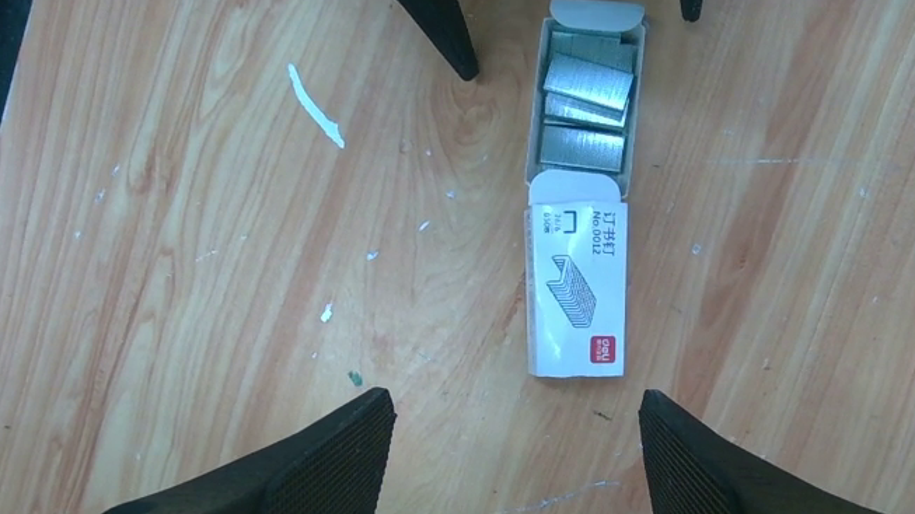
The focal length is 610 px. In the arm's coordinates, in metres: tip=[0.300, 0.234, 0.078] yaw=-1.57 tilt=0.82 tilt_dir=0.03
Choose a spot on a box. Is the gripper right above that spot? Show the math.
Box: at (575, 219)
Spot straight below the gripper: (527, 375)
Gap right in the picture: about 0.016 m
Gap up in the picture: about 0.051 m
Picture right, in the arm's axes = (cos(yaw), sin(yaw)) = (cos(-1.57), sin(-1.57)) = (0.001, -1.000)
Picture up, in the arm's axes = (-sin(yaw), cos(yaw)) = (1.000, 0.001)
Move = gap right * picture right + gap up * picture up = 0.016 * (0.001, -1.000) + 0.051 * (1.000, 0.001) = (0.051, -0.016) m
New position = tip + move = (0.300, 0.234) + (0.051, -0.016) = (0.351, 0.218) m
Distance to move = sqrt(0.051^2 + (-0.016)^2) = 0.053 m
Lined up (within 0.02 m)? 0.053 >= 0.02, so no
